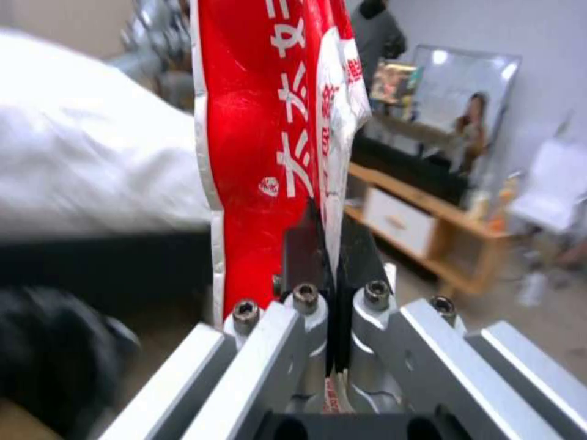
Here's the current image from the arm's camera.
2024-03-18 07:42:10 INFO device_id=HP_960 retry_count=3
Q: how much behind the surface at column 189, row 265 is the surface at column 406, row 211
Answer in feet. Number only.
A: 2.9
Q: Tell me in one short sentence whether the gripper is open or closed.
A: The gripper is closed, pinching the item between its fingers.
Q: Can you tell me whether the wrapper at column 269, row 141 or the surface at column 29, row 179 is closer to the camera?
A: wrapper at column 269, row 141
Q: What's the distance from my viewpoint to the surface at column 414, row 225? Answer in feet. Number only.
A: 5.6
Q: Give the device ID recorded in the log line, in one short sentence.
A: The device ID is HP_960.
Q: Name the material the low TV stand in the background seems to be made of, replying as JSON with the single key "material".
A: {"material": "wood"}
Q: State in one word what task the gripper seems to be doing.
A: Holding
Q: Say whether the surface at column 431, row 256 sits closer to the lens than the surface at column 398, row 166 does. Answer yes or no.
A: yes
